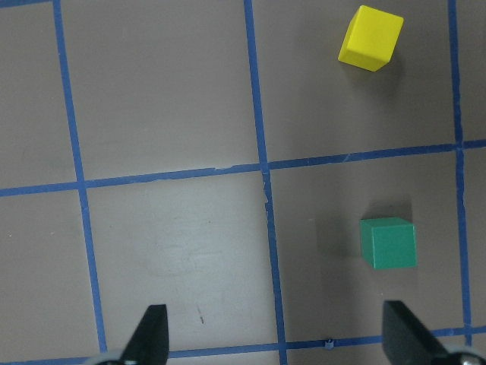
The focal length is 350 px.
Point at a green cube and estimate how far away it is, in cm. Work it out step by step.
Location: (389, 246)
Edges: (362, 244), (415, 241)
Size in pixels = √((415 - 362)² + (244 - 241)²) = 53 px
Physical size ≈ 6.2 cm
Distance = focal length × physical size / size in pixels = 350 × 6.2 / 53 = 40.9 cm
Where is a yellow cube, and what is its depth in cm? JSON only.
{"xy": [373, 30], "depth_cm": 38.3}
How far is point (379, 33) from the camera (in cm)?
38.3
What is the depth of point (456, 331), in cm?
45.7
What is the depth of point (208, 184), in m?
0.456
